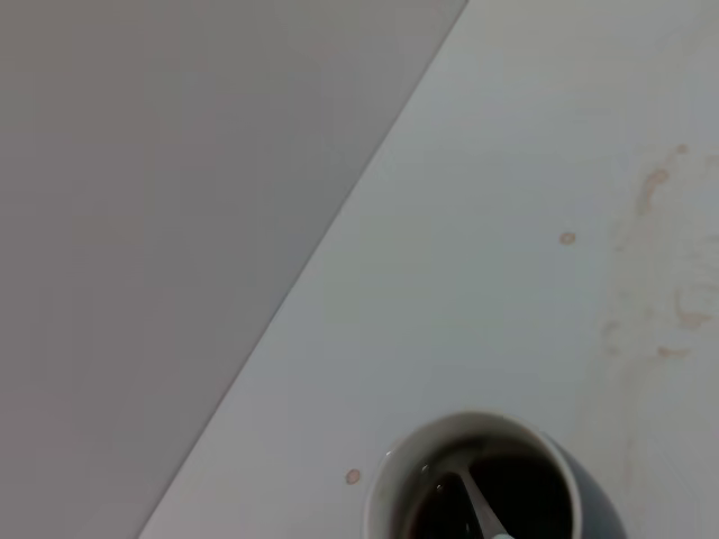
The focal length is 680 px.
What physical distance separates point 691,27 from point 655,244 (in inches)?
6.84

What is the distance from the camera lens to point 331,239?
0.490 m

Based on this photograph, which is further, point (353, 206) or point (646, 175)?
point (353, 206)

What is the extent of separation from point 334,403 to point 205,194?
14.7 cm

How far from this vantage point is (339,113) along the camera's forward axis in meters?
0.489

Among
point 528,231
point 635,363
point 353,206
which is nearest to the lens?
point 635,363

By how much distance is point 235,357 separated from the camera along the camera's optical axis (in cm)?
45.3

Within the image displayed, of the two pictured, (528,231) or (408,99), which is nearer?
(528,231)

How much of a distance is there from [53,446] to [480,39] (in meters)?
0.417

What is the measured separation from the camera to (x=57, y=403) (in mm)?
359

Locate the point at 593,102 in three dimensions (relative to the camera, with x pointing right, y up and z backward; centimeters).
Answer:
(15.7, 11.1, -44.9)

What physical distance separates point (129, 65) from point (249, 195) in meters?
0.114

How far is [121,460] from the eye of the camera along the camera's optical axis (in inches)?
15.69

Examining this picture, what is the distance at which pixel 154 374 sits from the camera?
40.5cm

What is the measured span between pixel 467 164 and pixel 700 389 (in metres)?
0.215

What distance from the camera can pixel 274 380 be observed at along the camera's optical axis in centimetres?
44.0

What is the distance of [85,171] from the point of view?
0.345 meters

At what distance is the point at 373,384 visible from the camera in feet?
1.322

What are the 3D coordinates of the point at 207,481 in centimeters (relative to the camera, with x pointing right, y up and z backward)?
(-8.8, -12.7, -41.9)

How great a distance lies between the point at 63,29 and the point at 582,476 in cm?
31.6

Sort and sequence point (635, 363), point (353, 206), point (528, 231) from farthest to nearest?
1. point (353, 206)
2. point (528, 231)
3. point (635, 363)

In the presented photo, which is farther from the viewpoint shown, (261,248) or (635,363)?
(261,248)

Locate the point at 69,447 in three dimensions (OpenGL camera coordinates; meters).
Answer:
(-0.151, -0.094, -0.369)
